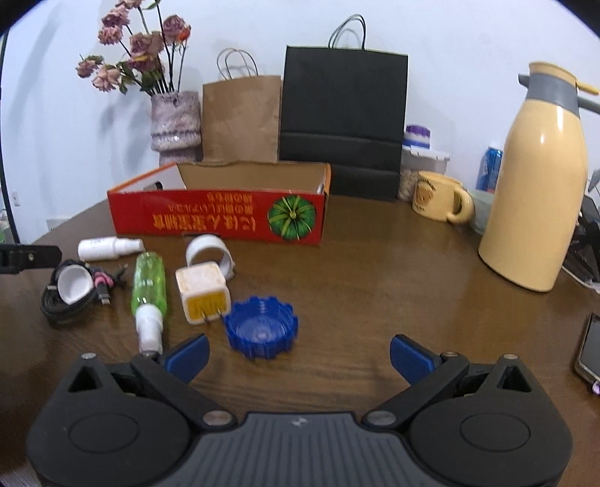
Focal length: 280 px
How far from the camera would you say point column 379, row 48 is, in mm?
486 mm or so.
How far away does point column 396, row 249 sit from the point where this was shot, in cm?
About 36.3 cm.
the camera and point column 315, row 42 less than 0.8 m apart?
yes
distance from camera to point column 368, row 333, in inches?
Estimated at 8.8 in.
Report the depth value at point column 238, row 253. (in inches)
It's about 13.1 in away.
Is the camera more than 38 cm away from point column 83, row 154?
yes
